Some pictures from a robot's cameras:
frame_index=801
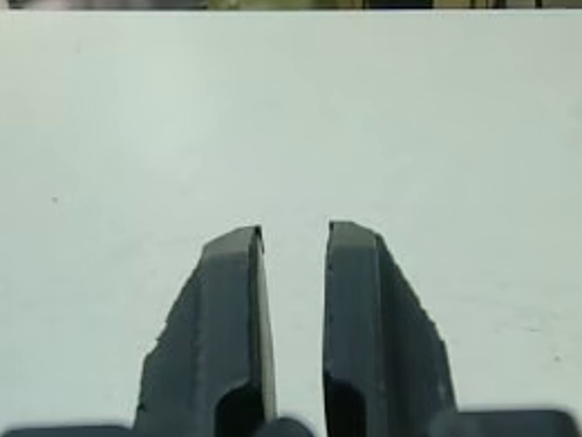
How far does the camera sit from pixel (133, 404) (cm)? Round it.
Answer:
24 centimeters
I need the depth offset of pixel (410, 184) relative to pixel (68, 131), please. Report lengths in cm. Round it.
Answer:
-12 centimeters
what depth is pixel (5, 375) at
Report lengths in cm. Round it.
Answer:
26 centimeters
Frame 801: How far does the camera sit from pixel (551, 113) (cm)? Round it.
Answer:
41 centimeters
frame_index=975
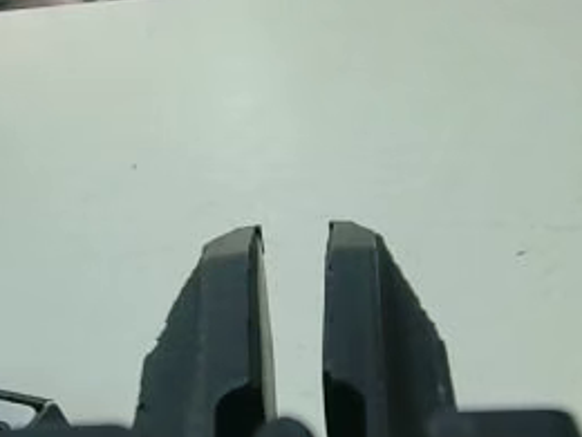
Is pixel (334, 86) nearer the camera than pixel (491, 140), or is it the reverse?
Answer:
pixel (491, 140)
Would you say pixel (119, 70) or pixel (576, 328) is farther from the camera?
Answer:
pixel (119, 70)
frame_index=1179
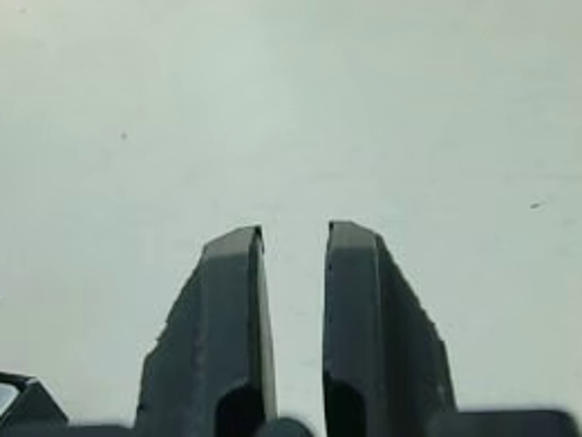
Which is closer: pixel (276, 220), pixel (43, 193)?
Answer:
pixel (276, 220)
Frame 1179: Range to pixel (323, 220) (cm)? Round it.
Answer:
25 centimeters
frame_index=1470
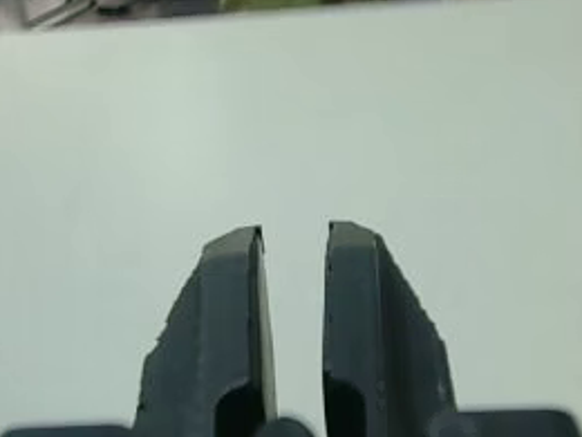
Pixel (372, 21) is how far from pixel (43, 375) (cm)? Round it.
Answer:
46 centimeters
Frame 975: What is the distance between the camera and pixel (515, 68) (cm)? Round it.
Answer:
39 centimeters
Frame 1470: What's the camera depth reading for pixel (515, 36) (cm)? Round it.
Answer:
50 centimeters
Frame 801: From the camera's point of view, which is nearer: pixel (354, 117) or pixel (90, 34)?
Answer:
pixel (354, 117)
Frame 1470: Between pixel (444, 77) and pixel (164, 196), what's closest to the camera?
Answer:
pixel (164, 196)
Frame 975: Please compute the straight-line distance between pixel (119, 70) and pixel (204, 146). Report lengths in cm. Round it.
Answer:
21 centimeters
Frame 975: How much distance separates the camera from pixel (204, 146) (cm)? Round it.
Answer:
40 centimeters
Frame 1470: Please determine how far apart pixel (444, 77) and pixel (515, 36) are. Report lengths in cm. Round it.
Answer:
9 centimeters
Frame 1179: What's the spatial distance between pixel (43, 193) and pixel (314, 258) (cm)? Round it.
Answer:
17 centimeters
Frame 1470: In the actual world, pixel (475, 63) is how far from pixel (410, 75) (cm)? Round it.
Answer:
5 centimeters
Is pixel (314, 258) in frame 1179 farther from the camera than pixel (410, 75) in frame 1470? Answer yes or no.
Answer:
no
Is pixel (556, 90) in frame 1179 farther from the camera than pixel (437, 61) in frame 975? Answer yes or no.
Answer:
no
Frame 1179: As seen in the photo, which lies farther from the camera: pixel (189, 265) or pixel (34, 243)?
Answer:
pixel (34, 243)
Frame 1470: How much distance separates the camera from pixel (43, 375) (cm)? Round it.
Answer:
25 centimeters
